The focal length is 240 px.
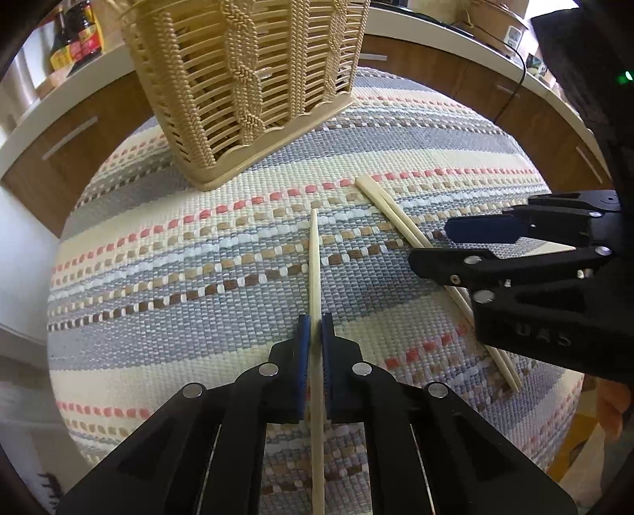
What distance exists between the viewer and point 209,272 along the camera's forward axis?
5.44 inches

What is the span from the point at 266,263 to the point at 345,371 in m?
0.085

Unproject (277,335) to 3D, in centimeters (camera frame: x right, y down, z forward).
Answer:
(-2.1, 3.9, 12.6)

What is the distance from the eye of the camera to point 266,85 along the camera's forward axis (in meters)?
0.124

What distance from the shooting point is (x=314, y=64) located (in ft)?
0.445

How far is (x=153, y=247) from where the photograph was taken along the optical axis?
0.467 feet

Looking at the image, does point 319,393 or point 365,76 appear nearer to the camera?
point 319,393

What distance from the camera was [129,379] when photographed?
106 mm

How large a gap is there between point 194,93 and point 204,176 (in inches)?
2.55

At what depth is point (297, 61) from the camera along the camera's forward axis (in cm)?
12.2

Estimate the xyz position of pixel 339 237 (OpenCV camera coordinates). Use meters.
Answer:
(0.014, -0.016, 0.151)

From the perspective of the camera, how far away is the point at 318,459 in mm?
99

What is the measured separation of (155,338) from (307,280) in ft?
0.333

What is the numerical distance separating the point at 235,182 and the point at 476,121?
31.3cm

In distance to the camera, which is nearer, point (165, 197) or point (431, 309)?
point (431, 309)

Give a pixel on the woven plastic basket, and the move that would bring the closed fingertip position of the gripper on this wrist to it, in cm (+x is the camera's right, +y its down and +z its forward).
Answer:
[253, 79], offset (-3.8, -14.6, -1.7)

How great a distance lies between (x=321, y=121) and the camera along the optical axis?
19.4cm

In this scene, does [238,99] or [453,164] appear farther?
[453,164]

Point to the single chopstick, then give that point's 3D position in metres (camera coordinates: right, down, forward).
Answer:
(314, 257), at (-0.001, -0.003, 0.142)
